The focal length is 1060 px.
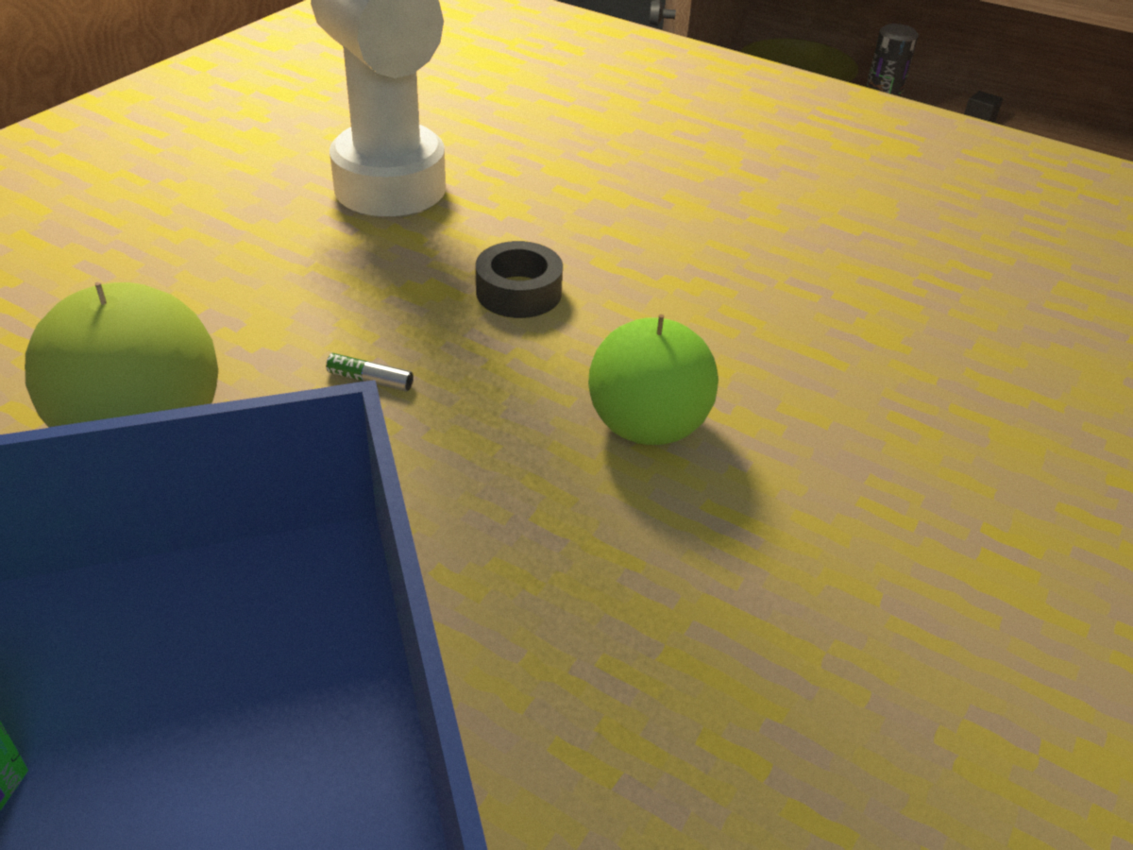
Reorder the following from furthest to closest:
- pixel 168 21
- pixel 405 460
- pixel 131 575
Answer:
1. pixel 168 21
2. pixel 405 460
3. pixel 131 575

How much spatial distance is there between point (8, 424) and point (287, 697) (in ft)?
0.721

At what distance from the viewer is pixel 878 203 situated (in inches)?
27.37

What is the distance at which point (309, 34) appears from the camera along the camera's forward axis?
33.81 inches

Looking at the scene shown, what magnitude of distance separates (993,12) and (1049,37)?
3.46 inches

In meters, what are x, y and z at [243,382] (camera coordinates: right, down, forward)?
(-0.164, -0.022, 0.535)

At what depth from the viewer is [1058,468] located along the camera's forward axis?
513 millimetres

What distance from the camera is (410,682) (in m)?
0.404

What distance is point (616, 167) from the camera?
71.6 cm

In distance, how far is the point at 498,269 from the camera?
604 millimetres

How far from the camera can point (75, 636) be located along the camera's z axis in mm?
413

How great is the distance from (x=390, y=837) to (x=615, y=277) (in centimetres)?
35.6

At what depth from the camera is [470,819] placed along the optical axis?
0.288 metres

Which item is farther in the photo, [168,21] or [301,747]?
[168,21]

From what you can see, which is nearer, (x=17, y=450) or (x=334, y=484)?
(x=17, y=450)

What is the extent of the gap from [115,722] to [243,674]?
47 mm

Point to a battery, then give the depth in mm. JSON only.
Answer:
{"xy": [369, 371], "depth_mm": 531}

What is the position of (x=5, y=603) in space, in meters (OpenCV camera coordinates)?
(-0.225, 0.071, 0.423)
